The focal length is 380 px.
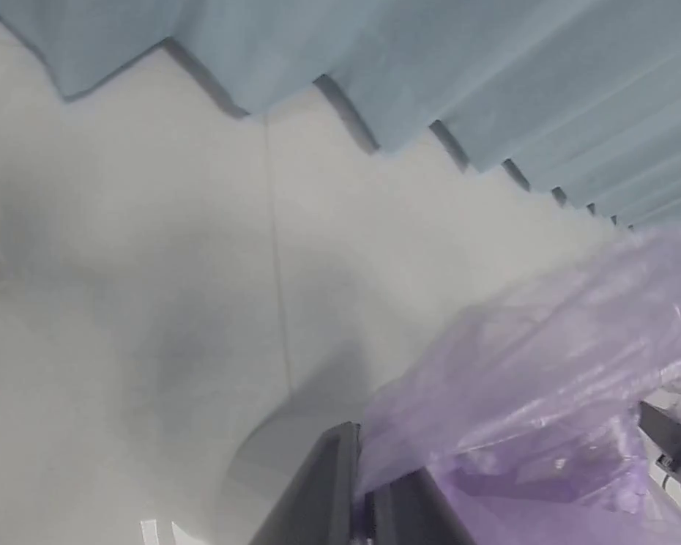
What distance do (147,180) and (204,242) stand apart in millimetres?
81

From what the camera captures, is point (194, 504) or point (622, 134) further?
point (622, 134)

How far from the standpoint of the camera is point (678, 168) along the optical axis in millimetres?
655

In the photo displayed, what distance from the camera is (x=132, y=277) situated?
0.298 m

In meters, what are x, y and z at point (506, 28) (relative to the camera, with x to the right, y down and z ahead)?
(0.165, -0.239, 0.312)

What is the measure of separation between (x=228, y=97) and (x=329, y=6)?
0.567 ft

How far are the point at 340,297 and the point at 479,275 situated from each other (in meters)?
0.266

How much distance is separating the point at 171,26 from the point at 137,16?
0.063m

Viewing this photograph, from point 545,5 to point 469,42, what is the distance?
89 millimetres

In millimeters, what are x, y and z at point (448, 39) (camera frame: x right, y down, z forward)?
(115, -246, 350)

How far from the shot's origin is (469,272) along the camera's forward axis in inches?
21.81

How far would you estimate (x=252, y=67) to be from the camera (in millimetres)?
338

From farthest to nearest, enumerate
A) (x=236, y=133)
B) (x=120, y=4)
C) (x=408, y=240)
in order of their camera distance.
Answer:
(x=408, y=240), (x=236, y=133), (x=120, y=4)

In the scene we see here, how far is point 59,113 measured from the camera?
0.293 meters

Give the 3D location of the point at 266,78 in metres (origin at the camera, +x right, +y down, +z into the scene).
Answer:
(-0.075, -0.192, 0.348)

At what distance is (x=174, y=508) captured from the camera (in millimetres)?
258

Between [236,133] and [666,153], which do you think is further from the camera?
[666,153]

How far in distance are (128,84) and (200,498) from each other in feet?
1.289

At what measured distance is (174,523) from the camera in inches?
9.97

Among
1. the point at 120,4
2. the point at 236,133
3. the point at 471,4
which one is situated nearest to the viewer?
the point at 120,4

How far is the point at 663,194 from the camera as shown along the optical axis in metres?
0.788

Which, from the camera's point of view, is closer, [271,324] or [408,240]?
[271,324]

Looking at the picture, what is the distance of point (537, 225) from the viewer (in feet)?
2.344
